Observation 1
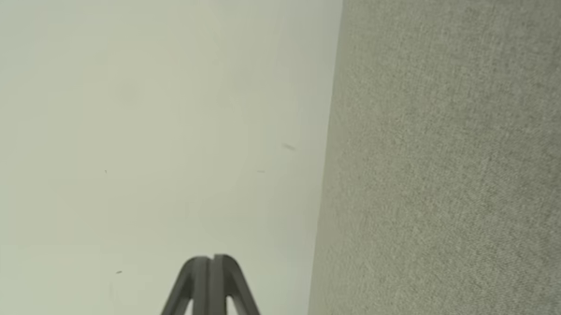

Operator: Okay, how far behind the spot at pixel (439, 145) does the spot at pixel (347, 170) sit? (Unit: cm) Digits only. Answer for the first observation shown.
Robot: 13.0
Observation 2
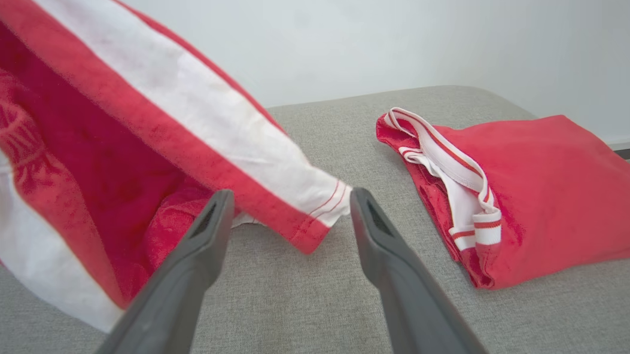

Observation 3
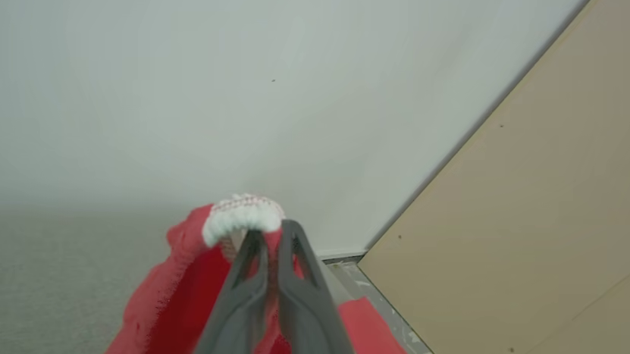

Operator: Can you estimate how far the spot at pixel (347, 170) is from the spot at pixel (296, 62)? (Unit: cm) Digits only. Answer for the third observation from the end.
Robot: 21.3
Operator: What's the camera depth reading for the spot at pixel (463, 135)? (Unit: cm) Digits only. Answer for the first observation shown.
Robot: 22.0
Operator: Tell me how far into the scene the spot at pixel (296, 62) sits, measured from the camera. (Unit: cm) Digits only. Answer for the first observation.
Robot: 54.4
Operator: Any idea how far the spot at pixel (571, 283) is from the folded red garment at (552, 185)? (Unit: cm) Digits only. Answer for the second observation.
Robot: 7.0
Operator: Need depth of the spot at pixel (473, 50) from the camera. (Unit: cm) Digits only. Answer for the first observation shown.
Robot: 21.8
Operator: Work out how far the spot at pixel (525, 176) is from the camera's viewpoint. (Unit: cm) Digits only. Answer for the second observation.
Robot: 22.5
